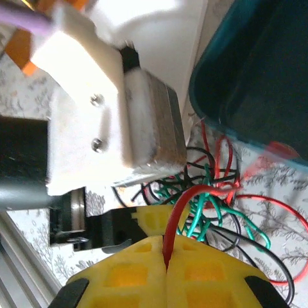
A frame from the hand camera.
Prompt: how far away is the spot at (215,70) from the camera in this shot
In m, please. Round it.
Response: Looks like 0.26m.

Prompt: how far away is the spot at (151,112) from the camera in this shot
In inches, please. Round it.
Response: The depth is 4in.

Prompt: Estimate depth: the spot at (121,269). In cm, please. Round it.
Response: 7cm, roughly.

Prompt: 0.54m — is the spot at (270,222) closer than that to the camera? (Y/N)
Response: Y

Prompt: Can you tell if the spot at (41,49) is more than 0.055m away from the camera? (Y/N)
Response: Y

